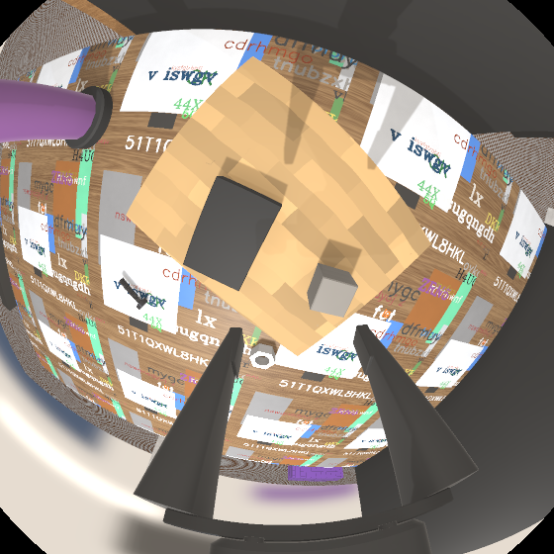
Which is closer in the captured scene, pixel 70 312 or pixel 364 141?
pixel 364 141

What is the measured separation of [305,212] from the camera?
0.754ft

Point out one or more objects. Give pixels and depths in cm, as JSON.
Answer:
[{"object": "bolt", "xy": [134, 294], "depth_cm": 26.8}, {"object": "nut", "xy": [262, 360], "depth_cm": 31.0}, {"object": "box", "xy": [230, 231], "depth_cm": 21.5}, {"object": "cube", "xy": [330, 290], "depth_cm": 22.2}]

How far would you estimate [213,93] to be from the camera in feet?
0.58

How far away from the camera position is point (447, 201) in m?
0.21

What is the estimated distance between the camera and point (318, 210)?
0.23 metres

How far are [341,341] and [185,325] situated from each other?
0.22 meters

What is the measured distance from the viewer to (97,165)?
203mm

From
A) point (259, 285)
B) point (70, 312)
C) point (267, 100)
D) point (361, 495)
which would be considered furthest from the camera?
point (361, 495)

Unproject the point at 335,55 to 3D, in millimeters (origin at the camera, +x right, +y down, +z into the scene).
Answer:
(64, -239, 152)

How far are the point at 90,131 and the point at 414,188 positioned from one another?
399mm

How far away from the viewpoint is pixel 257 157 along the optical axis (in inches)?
8.16

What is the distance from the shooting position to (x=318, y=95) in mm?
176

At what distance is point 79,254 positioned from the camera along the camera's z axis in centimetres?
25.7

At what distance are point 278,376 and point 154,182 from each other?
326mm

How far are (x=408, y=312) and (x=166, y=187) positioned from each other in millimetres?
352

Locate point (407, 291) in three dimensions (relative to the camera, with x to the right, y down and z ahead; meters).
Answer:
(0.174, 0.019, 0.265)

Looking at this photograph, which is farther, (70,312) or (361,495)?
(361,495)
